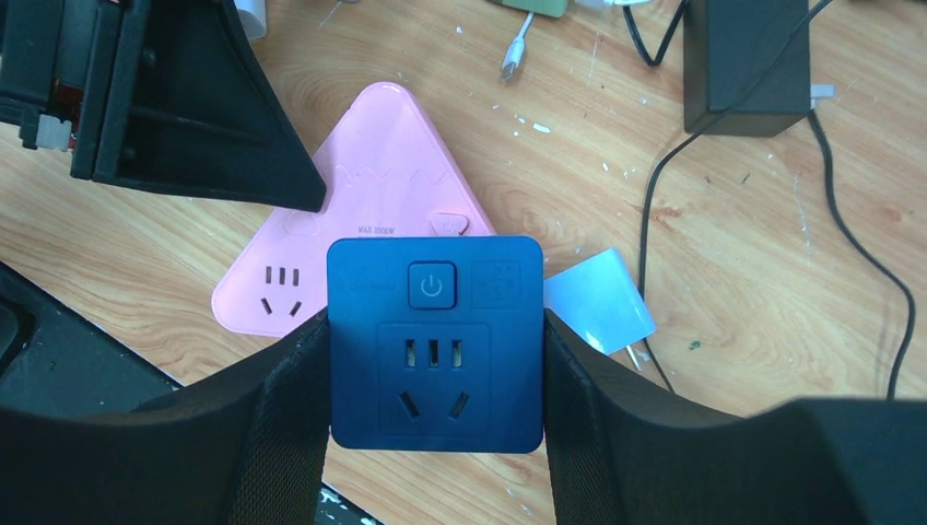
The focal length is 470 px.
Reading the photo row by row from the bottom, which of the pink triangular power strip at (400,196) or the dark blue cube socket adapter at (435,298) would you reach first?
the dark blue cube socket adapter
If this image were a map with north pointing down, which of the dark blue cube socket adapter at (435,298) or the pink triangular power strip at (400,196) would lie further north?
the dark blue cube socket adapter
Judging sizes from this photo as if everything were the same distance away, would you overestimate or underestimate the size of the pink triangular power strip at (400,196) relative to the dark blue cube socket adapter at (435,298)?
underestimate
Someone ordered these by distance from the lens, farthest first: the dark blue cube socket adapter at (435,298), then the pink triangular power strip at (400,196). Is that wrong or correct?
wrong
